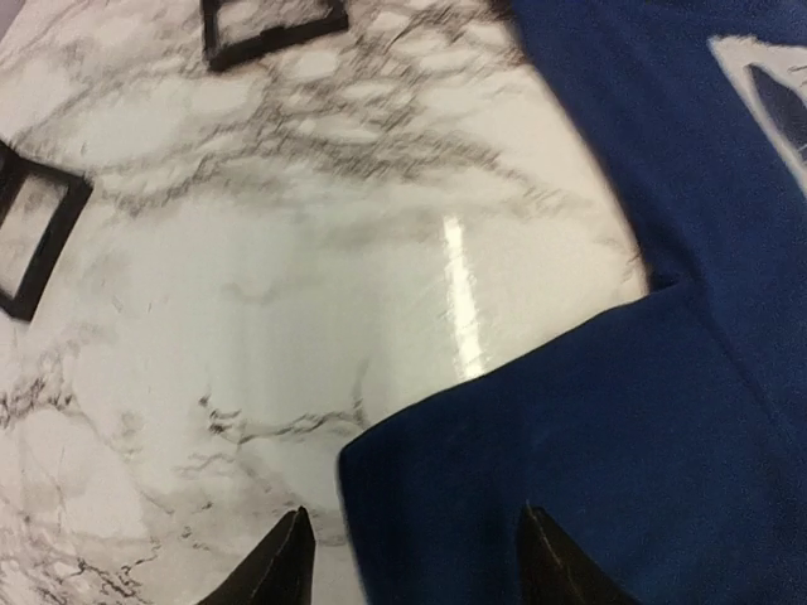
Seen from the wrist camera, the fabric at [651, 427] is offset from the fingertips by 8 centimeters right.
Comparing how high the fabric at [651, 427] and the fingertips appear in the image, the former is higher.
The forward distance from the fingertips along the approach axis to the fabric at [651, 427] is 3 centimeters.
